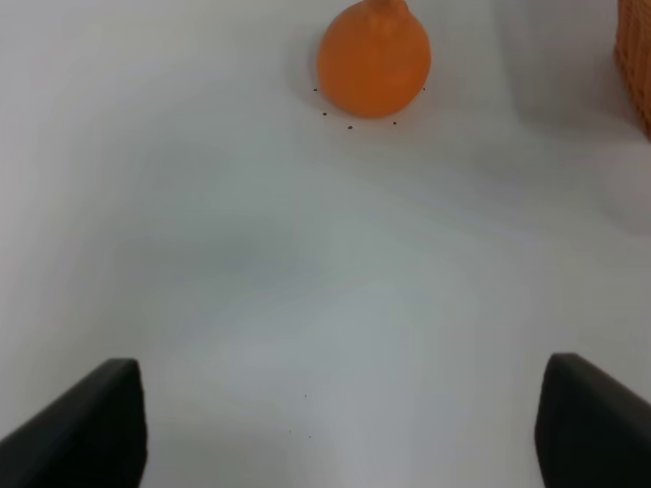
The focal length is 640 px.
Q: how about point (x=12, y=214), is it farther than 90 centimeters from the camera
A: no
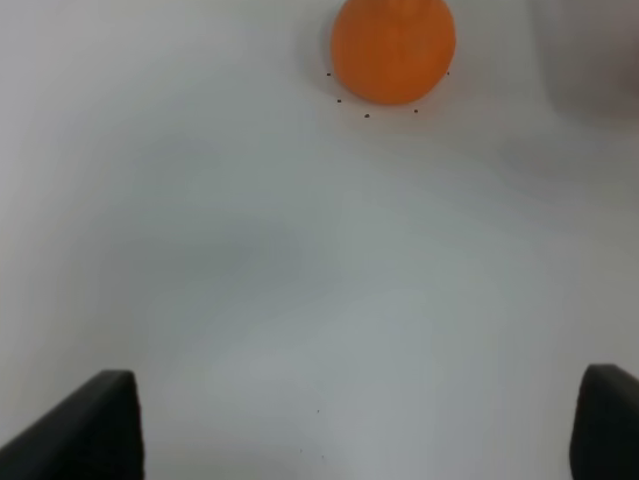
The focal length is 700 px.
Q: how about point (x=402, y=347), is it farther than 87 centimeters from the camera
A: no
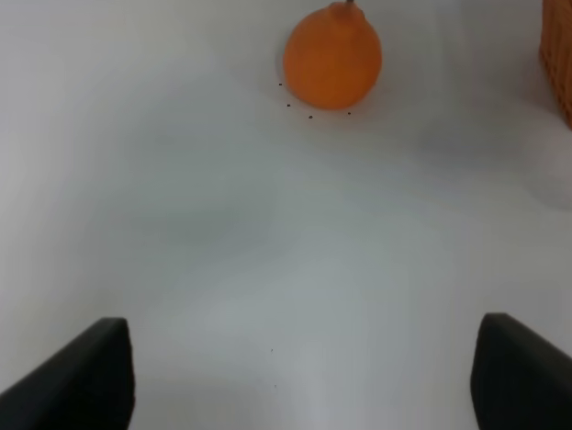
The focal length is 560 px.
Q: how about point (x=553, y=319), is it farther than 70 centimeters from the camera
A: no
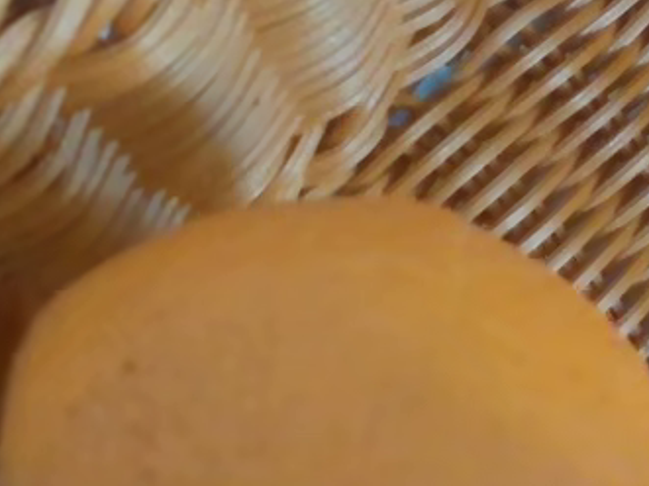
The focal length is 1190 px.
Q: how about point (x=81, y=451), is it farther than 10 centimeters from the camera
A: no
